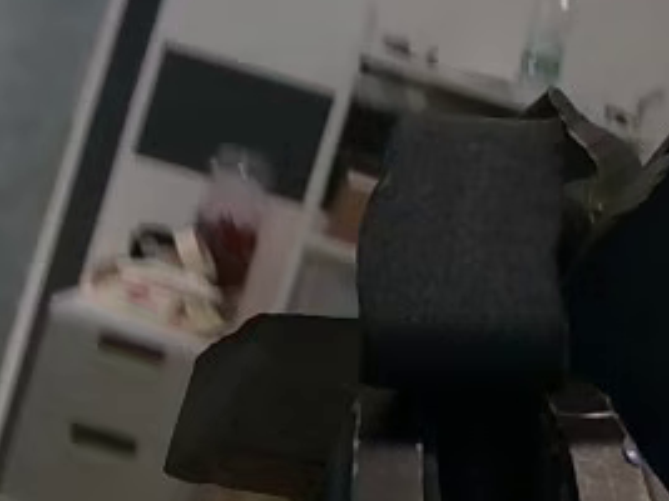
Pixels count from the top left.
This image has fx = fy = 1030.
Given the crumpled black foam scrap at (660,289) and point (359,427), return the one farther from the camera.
The crumpled black foam scrap at (660,289)
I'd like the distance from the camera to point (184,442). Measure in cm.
14.1 cm
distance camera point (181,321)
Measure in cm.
134.6 cm
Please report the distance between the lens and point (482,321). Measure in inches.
3.9 in
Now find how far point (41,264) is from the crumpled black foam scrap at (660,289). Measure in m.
1.524 m
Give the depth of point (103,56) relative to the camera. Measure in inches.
62.1 in
